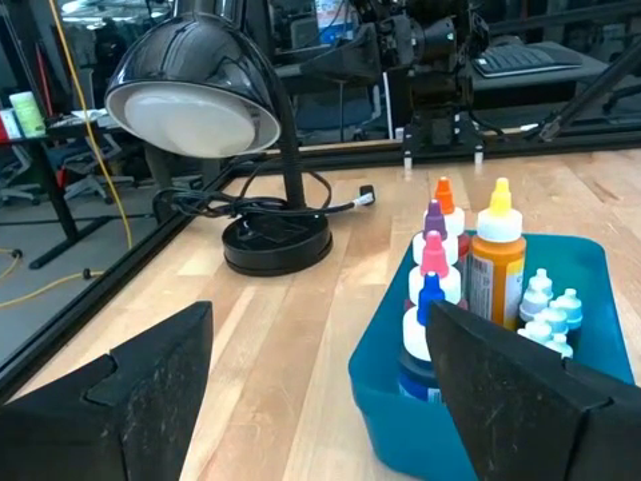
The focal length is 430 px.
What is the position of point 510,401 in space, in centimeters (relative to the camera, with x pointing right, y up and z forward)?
(3.2, -2.8, 7.6)

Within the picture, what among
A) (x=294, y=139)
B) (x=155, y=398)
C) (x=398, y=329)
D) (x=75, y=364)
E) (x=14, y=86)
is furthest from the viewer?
(x=14, y=86)

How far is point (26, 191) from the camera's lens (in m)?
3.335

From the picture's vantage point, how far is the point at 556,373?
0.235 ft

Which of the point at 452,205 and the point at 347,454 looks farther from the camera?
the point at 452,205

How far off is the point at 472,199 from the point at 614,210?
155 mm

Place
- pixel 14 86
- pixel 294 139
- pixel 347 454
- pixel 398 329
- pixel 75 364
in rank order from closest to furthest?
1. pixel 347 454
2. pixel 398 329
3. pixel 75 364
4. pixel 294 139
5. pixel 14 86

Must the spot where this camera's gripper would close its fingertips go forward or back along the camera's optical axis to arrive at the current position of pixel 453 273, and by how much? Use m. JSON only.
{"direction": "forward", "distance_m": 0.137}

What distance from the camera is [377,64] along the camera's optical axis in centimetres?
54.7

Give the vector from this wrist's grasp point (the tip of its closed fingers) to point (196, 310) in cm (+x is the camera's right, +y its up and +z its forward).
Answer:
(-2.9, 0.5, -1.6)

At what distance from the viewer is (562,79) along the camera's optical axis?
0.940 meters

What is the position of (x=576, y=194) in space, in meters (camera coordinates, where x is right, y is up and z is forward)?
(0.317, 0.057, 0.563)

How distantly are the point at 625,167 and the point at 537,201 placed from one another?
0.538 ft

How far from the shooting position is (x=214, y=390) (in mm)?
327

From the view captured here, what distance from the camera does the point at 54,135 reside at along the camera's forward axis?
2146 mm

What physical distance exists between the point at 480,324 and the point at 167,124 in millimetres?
281

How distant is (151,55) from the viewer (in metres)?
0.279

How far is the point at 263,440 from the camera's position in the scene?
282mm

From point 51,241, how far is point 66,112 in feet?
2.646

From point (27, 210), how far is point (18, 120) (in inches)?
55.45

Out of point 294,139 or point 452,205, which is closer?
point 452,205

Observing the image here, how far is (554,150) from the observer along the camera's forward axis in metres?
0.709

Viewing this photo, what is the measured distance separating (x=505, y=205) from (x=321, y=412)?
19.1 cm

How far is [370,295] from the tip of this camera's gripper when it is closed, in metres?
0.315

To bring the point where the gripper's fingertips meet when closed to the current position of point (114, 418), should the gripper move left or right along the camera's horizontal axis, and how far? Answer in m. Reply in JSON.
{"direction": "left", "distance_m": 0.028}

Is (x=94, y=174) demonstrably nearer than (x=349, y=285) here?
No

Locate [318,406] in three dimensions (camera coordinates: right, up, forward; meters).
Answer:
(-0.002, -0.117, 0.303)
